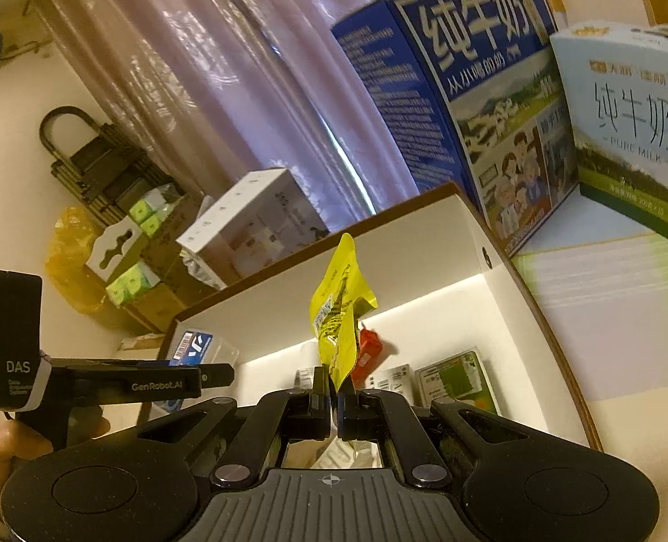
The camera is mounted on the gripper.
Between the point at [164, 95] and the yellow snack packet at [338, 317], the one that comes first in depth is the yellow snack packet at [338, 317].
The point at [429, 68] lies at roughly twenty centimetres from the camera.
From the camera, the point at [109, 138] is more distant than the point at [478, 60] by one hundred twenty-five centimetres.
